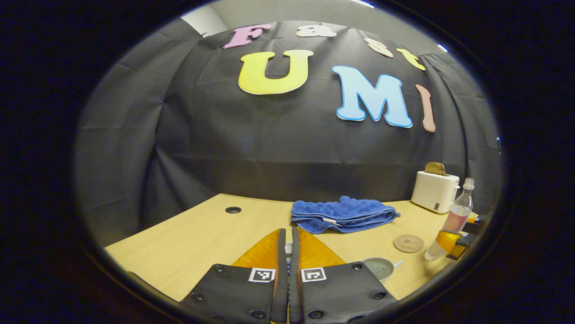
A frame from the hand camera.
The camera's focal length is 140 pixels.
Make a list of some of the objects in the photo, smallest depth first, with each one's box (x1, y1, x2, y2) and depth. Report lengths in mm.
1. blue towel: [292, 196, 400, 234], 383 mm
2. blue letter M: [332, 66, 412, 128], 487 mm
3. yellow letter U: [239, 50, 313, 94], 511 mm

